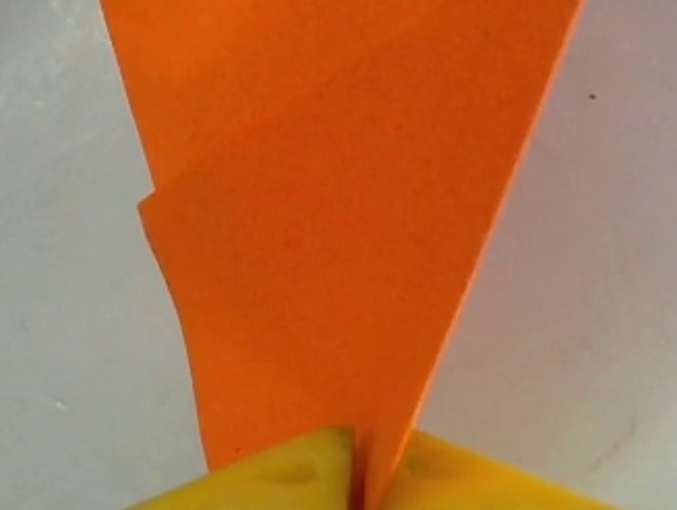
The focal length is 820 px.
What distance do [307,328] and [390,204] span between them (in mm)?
19

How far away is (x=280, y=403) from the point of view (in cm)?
10.8

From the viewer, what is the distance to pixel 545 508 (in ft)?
0.242

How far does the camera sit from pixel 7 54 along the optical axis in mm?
118

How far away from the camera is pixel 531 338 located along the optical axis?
0.346ft

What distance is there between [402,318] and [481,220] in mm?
16

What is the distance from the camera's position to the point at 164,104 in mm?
114

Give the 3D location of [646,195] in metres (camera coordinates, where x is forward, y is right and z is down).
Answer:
(0.102, 0.039, -0.007)

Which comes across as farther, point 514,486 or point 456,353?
point 456,353

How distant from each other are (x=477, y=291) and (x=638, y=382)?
2.3 cm

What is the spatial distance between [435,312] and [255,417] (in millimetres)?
28

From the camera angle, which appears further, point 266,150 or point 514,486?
point 266,150

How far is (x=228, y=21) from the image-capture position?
11.1cm

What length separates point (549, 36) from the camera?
10.5 cm

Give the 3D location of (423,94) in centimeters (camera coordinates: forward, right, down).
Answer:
(10.6, 1.1, -2.1)

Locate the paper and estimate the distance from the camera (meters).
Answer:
[348, 40], 0.107 meters

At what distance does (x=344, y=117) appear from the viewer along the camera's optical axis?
0.107 m
